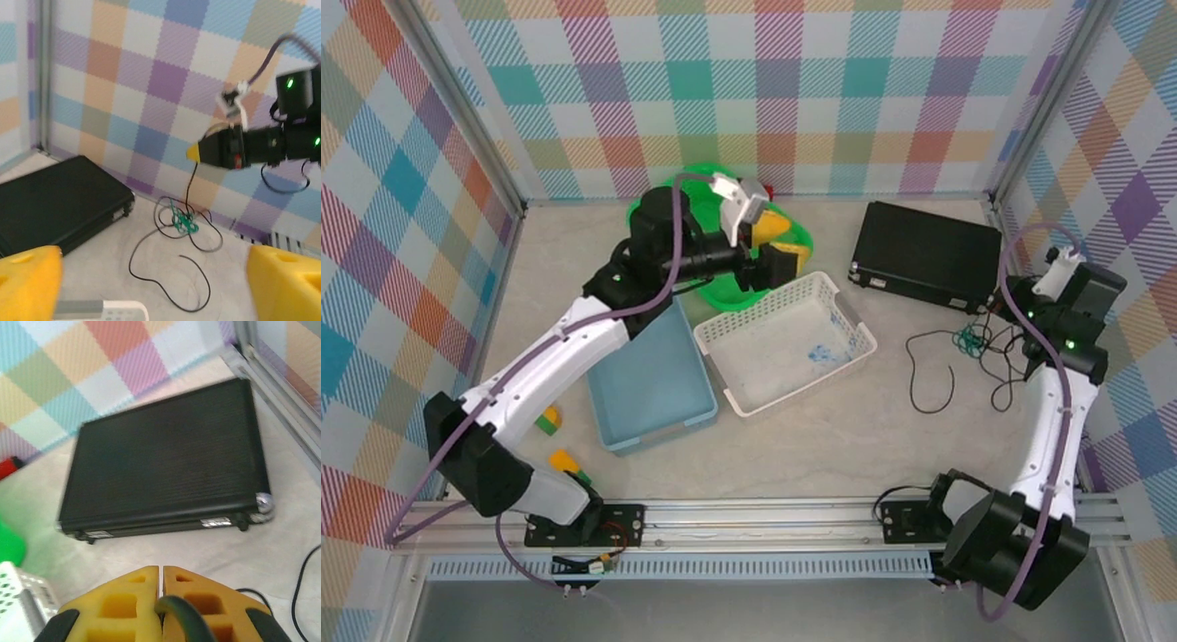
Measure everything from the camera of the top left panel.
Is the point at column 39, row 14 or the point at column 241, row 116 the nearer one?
Should be the point at column 241, row 116.
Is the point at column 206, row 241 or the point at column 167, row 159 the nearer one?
Should be the point at column 206, row 241.
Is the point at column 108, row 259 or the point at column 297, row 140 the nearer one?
Should be the point at column 297, row 140.
